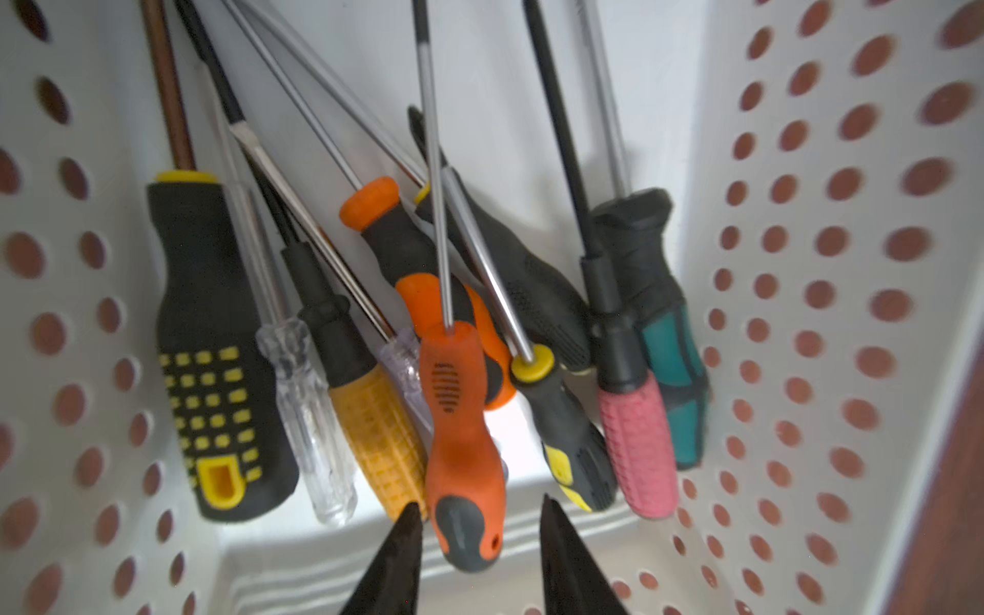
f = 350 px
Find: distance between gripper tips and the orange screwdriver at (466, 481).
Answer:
About 13 millimetres.
